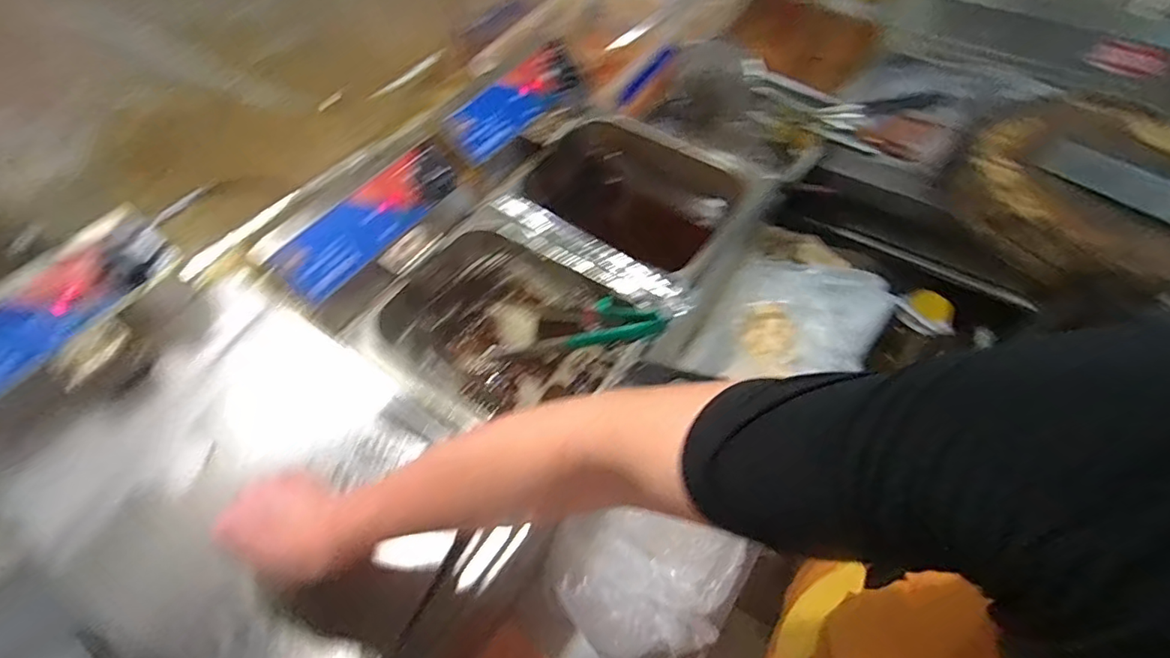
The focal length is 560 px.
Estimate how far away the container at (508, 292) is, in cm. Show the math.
Edge pixels: (443, 426), (601, 278)
Real size ~ 29.5 cm
Apparent size = sqrt((601 - 443)**2 + (426 - 278)**2) = 216 px
Distance = focal length * real size / apparent size = 560 * 29.5 / 216 = 76.5 cm
